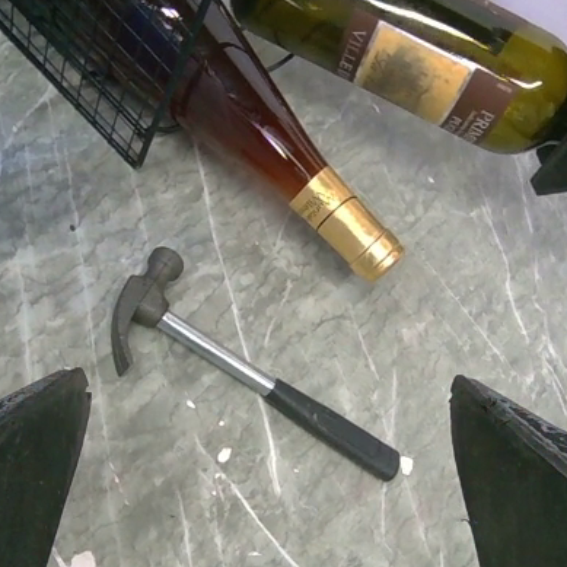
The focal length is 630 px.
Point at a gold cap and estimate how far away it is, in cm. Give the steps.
Pixel: (327, 201)
Opposite edges: (308, 184), (389, 267)
Apparent size = √((389 - 308)² + (267 - 184)²) = 116 px
Real size ≈ 6.1 cm
Distance = focal length × real size / apparent size = 630 × 6.1 / 116 = 33.1 cm
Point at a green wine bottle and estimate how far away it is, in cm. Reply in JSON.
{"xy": [369, 18], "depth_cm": 34.8}
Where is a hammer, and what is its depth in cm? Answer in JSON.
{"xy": [142, 306], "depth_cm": 29.3}
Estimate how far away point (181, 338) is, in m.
0.303
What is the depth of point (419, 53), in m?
0.351
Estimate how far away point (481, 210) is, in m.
0.475
